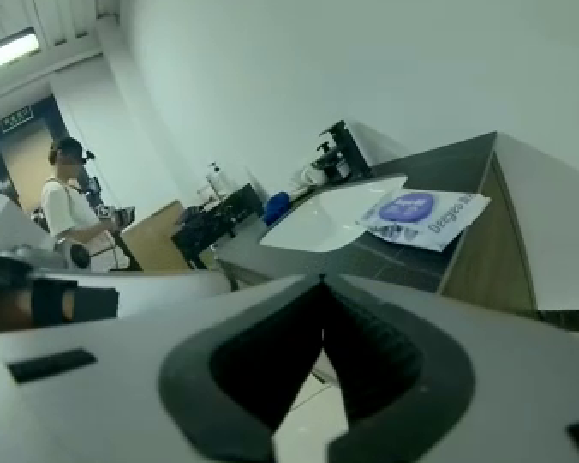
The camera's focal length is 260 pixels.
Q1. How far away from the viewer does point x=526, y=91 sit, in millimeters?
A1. About 330 millimeters.

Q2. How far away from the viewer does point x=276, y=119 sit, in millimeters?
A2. About 958 millimeters.

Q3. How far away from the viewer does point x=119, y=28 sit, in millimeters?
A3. About 1826 millimeters.

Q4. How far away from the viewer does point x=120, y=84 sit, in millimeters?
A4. About 1988 millimeters.

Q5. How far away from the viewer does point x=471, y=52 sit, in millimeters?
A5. About 355 millimeters.

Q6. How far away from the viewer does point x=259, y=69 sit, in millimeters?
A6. About 841 millimeters.

